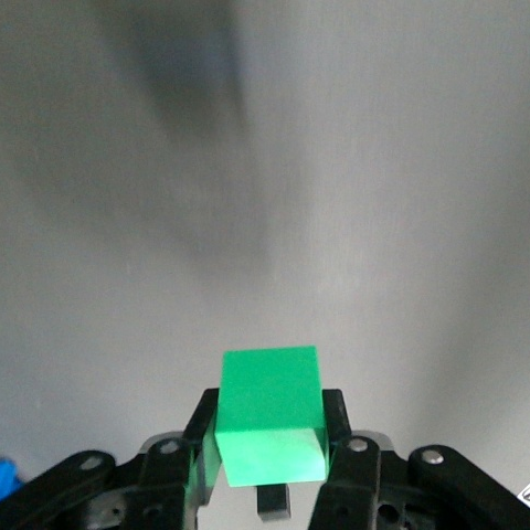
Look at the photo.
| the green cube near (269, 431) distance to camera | 12.9 centimetres |
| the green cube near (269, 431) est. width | 3.3 centimetres |
